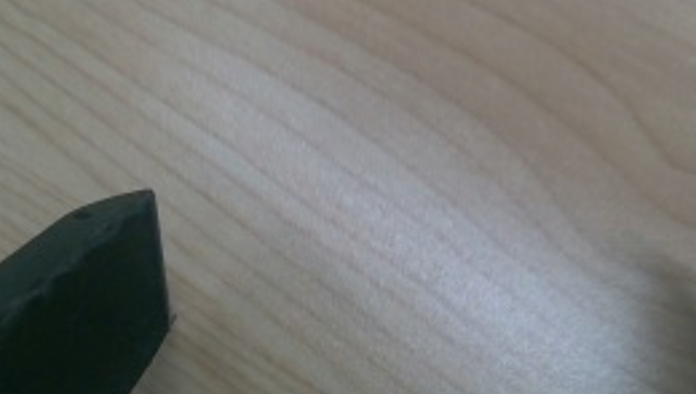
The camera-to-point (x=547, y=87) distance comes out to 12 centimeters.
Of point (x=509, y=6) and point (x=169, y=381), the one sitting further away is point (x=509, y=6).
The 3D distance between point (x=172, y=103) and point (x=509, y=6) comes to 8 centimeters.
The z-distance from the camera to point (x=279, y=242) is 11 centimeters.
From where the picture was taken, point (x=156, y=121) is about 13 centimeters away.
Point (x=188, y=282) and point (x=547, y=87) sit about 8 centimeters from each other.
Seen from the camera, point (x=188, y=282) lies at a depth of 11 centimeters.
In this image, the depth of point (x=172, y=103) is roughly 13 centimeters.
